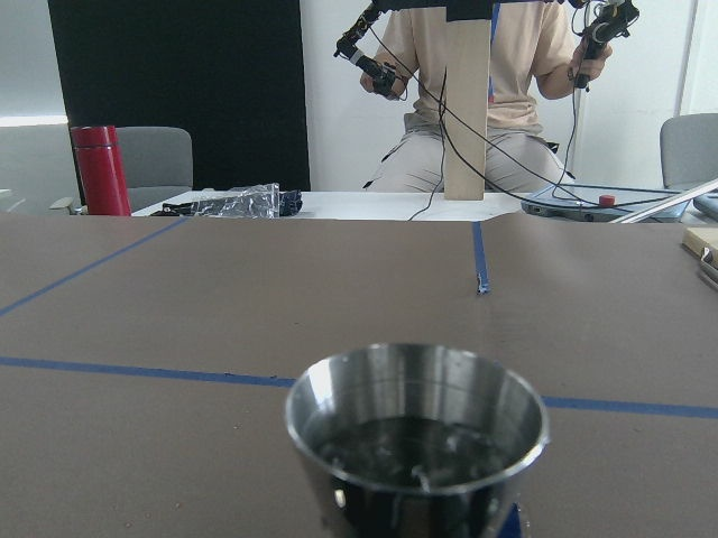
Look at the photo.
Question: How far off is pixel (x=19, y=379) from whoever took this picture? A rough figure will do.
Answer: The distance from the camera to pixel (x=19, y=379) is 34 cm.

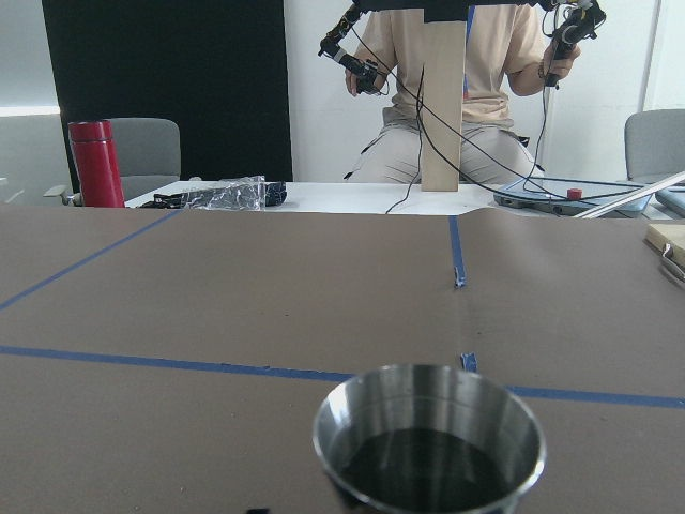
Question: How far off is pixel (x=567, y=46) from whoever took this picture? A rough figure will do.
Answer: The distance from the camera to pixel (x=567, y=46) is 118 cm.

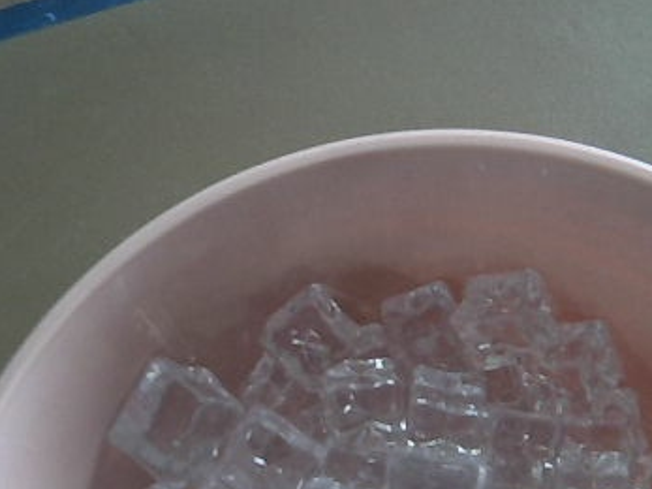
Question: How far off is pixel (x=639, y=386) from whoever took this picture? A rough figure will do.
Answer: The distance from the camera to pixel (x=639, y=386) is 22 cm.

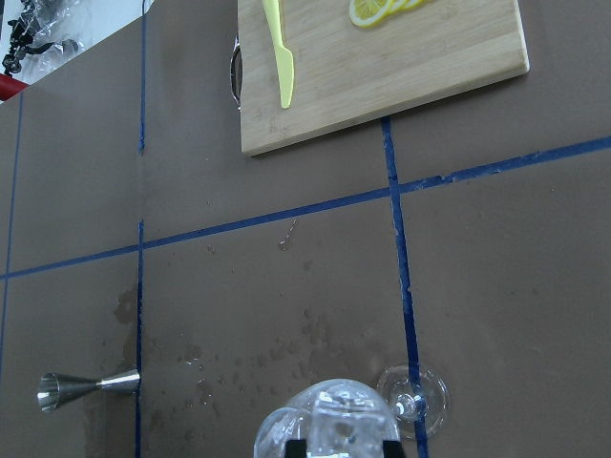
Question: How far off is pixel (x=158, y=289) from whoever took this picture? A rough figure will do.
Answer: The distance from the camera to pixel (x=158, y=289) is 63 cm.

